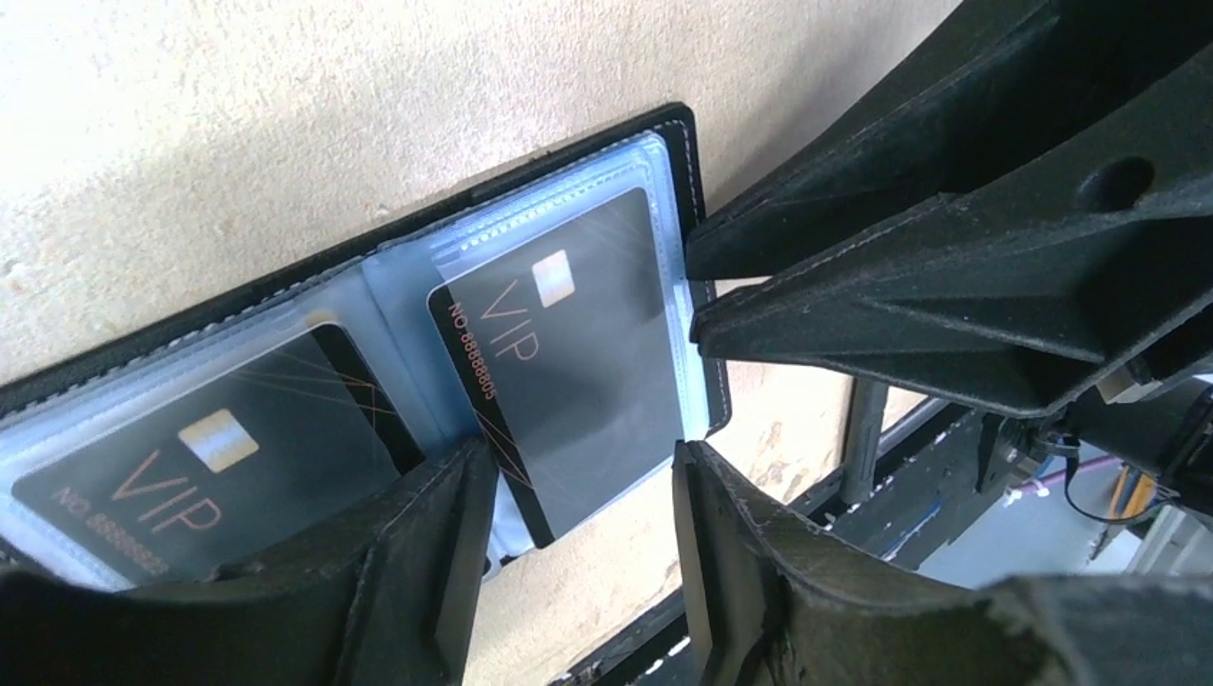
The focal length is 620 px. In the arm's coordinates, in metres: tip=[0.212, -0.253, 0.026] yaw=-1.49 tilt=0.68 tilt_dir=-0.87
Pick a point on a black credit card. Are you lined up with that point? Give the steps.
Black credit card: at (279, 443)
Spot straight below the gripper: (561, 428)
Error right in the picture: about -0.061 m
Error up in the picture: about 0.019 m (as if seen from straight overhead; perspective puts the point's pixel below the landing spot)
Picture right, in the arm's axes = (cos(yaw), sin(yaw)) = (cos(-1.49), sin(-1.49)) = (0.081, -0.997)
Picture up, in the arm's axes = (-sin(yaw), cos(yaw)) = (0.997, 0.081)
Move = error right * picture right + error up * picture up = -0.061 * (0.081, -0.997) + 0.019 * (0.997, 0.081) = (0.014, 0.062) m
Target = tip + move = (0.212, -0.253) + (0.014, 0.062) = (0.226, -0.191) m
Length of the move = sqrt(0.014^2 + 0.062^2) = 0.064 m
Lined up (within 0.02 m)? 0.064 >= 0.02, so no
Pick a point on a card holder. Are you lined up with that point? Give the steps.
Card holder: at (149, 439)
Spot straight below the gripper: (561, 428)
Error right in the picture: about -0.080 m
Error up in the picture: about 0.027 m
Picture right, in the arm's axes = (cos(yaw), sin(yaw)) = (cos(-1.49), sin(-1.49)) = (0.081, -0.997)
Picture up, in the arm's axes = (-sin(yaw), cos(yaw)) = (0.997, 0.081)
Move = error right * picture right + error up * picture up = -0.080 * (0.081, -0.997) + 0.027 * (0.997, 0.081) = (0.020, 0.082) m
Target = tip + move = (0.212, -0.253) + (0.020, 0.082) = (0.232, -0.171) m
Length of the move = sqrt(0.020^2 + 0.082^2) = 0.084 m
Lined up (within 0.02 m)? 0.084 >= 0.02, so no
